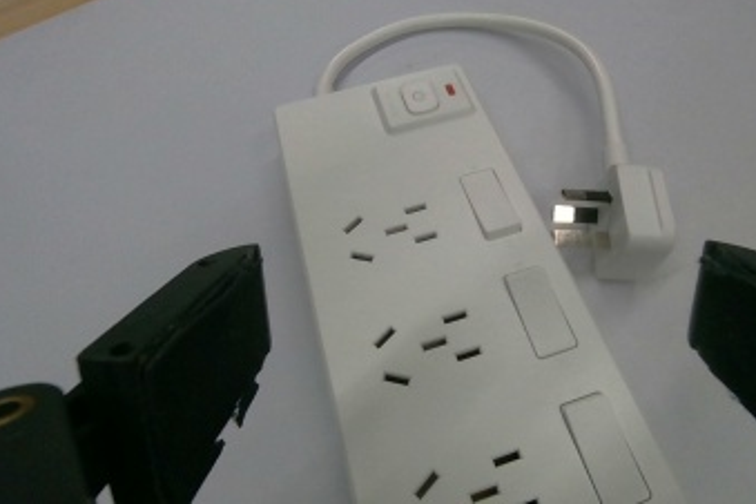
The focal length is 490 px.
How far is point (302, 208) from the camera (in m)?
0.180
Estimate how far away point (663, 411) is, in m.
0.165
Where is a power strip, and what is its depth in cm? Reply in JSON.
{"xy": [447, 304], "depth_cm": 15.9}
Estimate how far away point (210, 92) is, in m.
0.246
